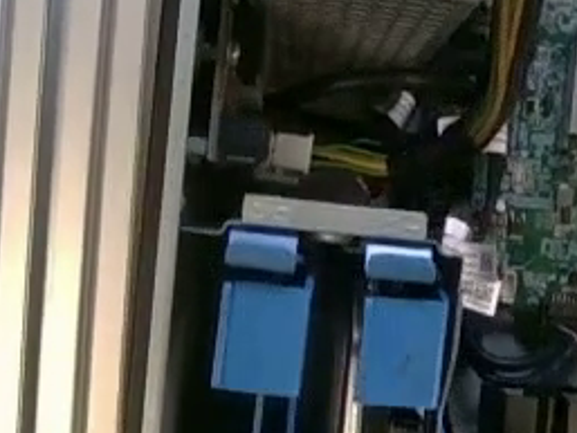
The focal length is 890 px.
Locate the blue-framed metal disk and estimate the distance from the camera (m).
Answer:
(403, 348), 0.212 m

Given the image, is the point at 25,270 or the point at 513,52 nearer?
the point at 513,52

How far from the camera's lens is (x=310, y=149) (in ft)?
0.881

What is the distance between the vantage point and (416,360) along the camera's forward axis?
212mm

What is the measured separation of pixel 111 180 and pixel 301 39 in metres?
0.134

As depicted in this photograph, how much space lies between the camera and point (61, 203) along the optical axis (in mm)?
377

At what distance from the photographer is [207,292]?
0.729ft

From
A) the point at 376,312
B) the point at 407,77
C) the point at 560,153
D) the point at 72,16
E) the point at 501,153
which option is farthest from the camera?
the point at 72,16

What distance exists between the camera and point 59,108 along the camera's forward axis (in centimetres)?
37.6

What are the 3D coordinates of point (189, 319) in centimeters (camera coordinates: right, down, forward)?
(-2.4, 2.5, 21.7)

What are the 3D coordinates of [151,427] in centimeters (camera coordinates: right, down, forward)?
(-3.0, 4.7, 19.9)

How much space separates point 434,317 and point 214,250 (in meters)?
0.056

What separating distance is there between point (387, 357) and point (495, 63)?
0.111 meters

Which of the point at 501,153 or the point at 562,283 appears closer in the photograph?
the point at 501,153

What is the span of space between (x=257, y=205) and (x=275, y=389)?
44mm

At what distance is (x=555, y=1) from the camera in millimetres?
349

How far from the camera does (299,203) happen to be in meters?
0.213

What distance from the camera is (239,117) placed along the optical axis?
0.229m
